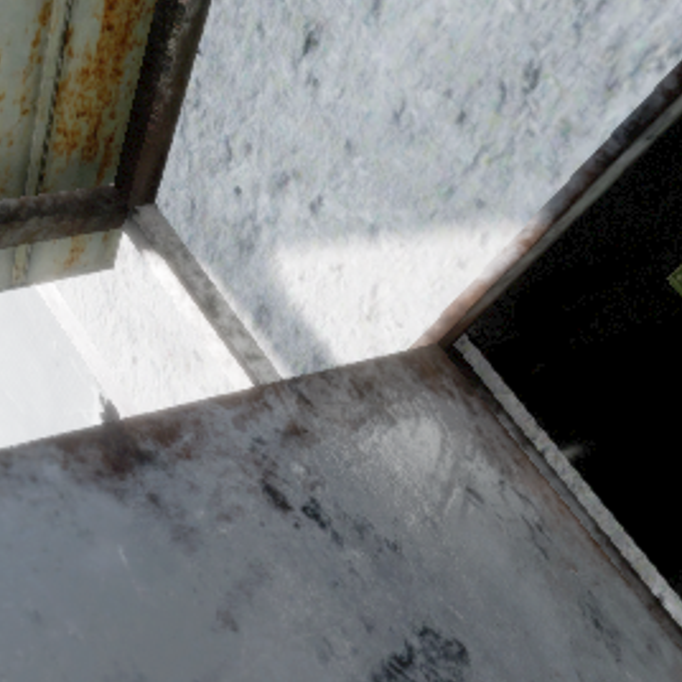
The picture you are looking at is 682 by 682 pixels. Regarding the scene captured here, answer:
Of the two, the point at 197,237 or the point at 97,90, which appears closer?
the point at 97,90

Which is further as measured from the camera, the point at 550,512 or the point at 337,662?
the point at 550,512

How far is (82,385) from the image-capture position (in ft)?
38.4

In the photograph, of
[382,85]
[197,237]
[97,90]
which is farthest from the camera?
[197,237]

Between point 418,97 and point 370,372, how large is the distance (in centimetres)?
48

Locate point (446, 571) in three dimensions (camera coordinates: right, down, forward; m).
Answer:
(0.14, 0.31, 1.09)

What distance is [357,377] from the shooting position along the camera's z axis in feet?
4.19

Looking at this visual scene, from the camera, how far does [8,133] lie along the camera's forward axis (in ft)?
5.14

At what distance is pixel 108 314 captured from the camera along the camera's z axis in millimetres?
2181

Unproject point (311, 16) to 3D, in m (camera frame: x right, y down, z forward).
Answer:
(-0.07, -0.56, 1.58)

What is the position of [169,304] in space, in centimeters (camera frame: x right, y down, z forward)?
(-43, -8, 200)

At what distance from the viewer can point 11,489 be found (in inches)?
28.5

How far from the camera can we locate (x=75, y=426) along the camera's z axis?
12.7 metres

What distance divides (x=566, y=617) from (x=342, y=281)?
0.76 meters

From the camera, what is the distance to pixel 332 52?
156cm

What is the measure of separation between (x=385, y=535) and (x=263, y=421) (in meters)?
0.22

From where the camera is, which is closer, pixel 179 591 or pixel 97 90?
pixel 179 591

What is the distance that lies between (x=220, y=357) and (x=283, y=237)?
0.27m

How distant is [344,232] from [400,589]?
31.7 inches

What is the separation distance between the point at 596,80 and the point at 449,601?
76 cm

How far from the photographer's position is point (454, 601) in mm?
1053

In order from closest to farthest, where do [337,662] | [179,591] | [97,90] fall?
1. [179,591]
2. [337,662]
3. [97,90]

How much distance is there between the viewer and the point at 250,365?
1696mm
